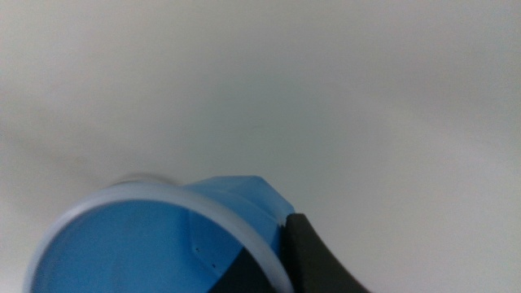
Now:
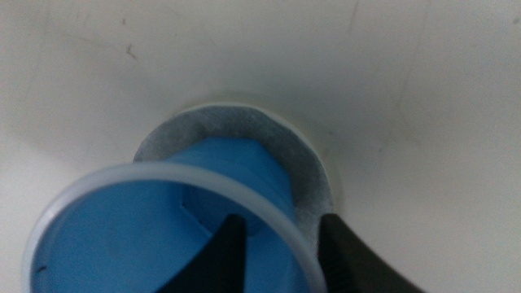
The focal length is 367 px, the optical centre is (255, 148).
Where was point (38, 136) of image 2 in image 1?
[31, 212]
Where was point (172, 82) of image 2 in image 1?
[101, 176]
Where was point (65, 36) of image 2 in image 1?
[49, 159]
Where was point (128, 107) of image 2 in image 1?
[78, 191]
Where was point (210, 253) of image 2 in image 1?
on the gripper
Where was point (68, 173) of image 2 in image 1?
[46, 231]
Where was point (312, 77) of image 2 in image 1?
[169, 167]
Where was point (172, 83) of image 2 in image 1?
[101, 177]
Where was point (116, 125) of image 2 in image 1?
[72, 201]
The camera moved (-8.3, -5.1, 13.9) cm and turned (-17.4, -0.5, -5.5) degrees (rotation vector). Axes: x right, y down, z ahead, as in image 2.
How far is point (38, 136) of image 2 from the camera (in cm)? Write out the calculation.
Match in image 1: (31, 212)
Lens distortion: small
Corrected for the turn = (31, 212) rotated by (17.4, 0.5, 5.5) degrees = (35, 78)
Shift in y = 78 - 136 = -58 px
Pixels from centre = 78 - 148 = -70 px
Depth = (focal length * move down - pixels from centre * move ahead) / shift = (367 * (-5.1) - (-70) * 13.9) / (-58) = (-1871.7 - (-973)) / (-58) = -898.7 / (-58) = 15.5 cm
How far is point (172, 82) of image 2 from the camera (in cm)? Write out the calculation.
Match in image 1: (101, 176)
Lens distortion: small
Corrected for the turn = (101, 176) rotated by (17.4, 0.5, 5.5) degrees = (104, 48)
Shift in x = 104 - 172 = -68 px
Pixels from centre = 104 - 255 = -151 px
Depth = (focal length * move right - pixels from centre * move ahead) / shift = (367 * (-8.3) - (-151) * 13.9) / (-68) = (-3046.1 - (-2098.9)) / (-68) = -947.2 / (-68) = 13.9 cm
